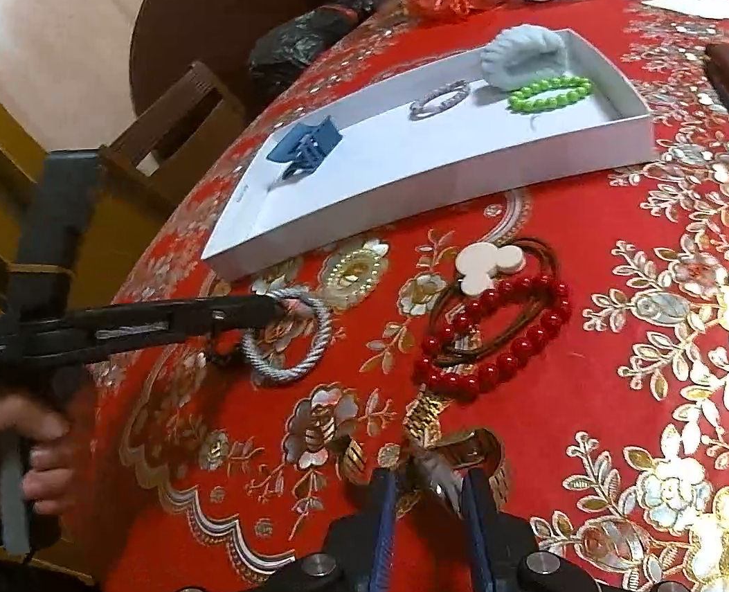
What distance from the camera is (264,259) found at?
1.062ft

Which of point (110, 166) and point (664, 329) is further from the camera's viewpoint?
point (110, 166)

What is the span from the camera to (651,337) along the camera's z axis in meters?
0.149

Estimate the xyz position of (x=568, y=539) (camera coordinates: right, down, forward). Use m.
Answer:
(0.070, 0.083, 0.119)

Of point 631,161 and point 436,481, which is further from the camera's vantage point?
point 631,161

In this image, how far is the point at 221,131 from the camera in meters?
1.023

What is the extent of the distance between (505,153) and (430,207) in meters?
0.062

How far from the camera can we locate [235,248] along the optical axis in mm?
316

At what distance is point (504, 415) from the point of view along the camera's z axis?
0.163m

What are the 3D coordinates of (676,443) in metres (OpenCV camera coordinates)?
(0.113, 0.049, 0.118)

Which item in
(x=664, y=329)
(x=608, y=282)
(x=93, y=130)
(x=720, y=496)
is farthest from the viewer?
(x=93, y=130)

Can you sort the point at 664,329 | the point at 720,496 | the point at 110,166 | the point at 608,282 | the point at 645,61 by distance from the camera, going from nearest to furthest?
the point at 720,496, the point at 664,329, the point at 608,282, the point at 645,61, the point at 110,166

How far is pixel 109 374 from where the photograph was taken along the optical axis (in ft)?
1.323

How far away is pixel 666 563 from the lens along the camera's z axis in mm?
94

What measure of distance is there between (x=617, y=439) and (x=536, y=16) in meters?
0.591

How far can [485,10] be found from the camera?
588 millimetres

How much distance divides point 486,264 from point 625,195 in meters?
0.093

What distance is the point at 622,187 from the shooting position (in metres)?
0.208

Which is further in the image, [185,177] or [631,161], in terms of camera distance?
[185,177]

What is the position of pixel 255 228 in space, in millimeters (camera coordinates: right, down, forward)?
(-103, -66, 393)

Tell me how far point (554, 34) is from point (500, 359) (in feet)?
0.985

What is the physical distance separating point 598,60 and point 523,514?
325mm

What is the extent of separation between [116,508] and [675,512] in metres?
0.356
